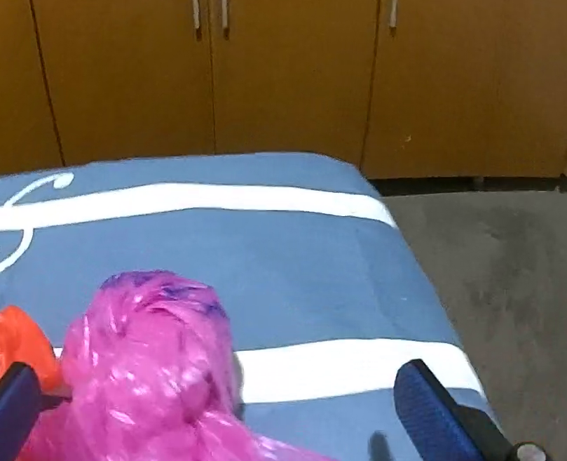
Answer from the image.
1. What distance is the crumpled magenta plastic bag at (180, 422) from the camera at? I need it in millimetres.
115 mm.
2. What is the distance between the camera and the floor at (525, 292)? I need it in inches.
37.5 in.
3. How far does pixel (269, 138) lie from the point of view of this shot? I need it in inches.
40.3 in.
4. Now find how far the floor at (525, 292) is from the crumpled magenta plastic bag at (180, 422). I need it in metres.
1.061 m.
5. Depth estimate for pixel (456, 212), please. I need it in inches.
47.0 in.
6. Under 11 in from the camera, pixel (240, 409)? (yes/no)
Yes.
